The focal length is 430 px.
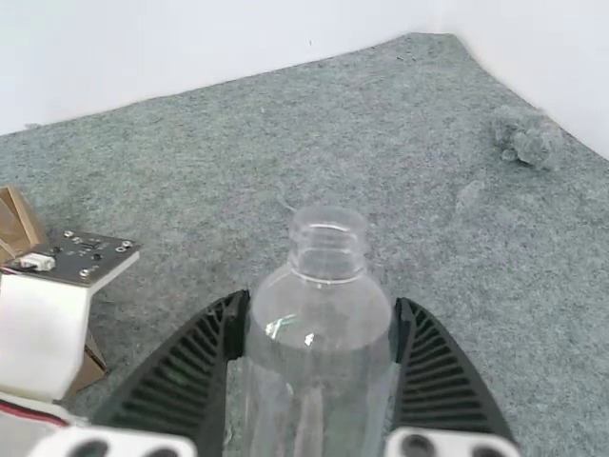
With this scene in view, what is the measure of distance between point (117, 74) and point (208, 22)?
125 millimetres

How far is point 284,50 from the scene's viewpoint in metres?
0.594

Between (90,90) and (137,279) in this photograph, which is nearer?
(137,279)

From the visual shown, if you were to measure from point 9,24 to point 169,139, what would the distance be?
18.7 centimetres

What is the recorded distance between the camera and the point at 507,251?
1.162ft

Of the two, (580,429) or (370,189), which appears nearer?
(580,429)

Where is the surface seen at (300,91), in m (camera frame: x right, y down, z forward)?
(-0.015, -0.163, 0.508)

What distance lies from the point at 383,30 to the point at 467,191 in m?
0.353

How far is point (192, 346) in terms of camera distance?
4.10 inches

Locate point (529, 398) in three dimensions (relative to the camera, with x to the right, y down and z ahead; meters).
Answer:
(0.141, 0.110, 0.280)

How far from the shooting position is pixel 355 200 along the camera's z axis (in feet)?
1.275

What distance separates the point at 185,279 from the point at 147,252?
0.044 metres

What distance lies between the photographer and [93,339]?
1.006 feet

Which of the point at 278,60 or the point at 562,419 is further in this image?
the point at 278,60

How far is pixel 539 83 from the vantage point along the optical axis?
1.843ft

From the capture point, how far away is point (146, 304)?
32.7cm

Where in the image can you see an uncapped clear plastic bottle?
(325,268)

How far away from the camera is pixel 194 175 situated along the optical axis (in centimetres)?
41.1

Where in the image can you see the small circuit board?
(81, 255)
